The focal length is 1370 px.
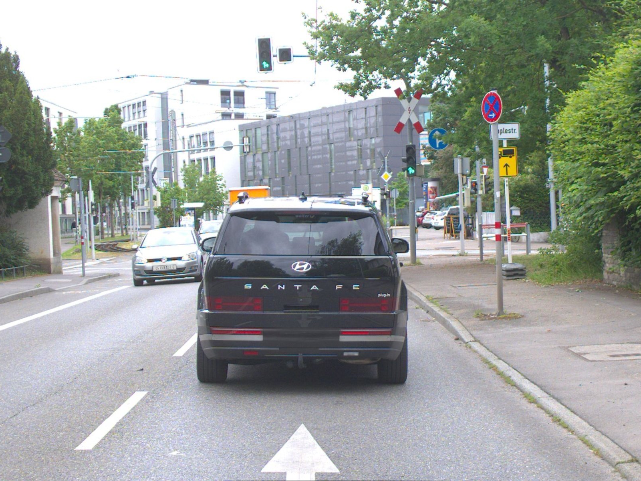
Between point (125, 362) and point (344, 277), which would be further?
point (125, 362)

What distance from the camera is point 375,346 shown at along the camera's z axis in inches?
443

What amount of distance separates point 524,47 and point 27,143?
54.7 feet

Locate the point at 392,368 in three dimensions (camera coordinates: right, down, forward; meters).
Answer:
(0.61, 1.08, 11.57)

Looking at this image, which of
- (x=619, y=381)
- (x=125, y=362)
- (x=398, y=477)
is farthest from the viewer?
(x=125, y=362)

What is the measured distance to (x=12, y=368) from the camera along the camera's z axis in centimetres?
1440

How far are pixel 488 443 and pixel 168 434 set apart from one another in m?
2.24

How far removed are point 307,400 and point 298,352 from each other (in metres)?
0.55

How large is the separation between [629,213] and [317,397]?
10.1 metres

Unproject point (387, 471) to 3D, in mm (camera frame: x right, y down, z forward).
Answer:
(402, 1384, 8288)

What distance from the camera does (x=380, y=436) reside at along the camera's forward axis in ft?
31.9

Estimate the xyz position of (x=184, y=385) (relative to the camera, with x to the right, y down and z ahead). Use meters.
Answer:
(-1.24, 1.31, 12.55)

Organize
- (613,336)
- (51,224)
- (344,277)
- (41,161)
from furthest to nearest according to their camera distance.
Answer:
1. (51,224)
2. (41,161)
3. (613,336)
4. (344,277)

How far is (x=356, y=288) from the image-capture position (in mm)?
11173

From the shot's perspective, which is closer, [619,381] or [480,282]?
[619,381]

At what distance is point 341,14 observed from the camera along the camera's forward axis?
3606cm

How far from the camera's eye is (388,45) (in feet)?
108

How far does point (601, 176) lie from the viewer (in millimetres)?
20674

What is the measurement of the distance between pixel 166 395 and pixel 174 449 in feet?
9.15

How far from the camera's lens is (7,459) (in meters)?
8.64

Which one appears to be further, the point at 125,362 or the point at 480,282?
the point at 480,282

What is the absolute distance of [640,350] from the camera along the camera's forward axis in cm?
1460

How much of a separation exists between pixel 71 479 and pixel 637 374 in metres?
6.34
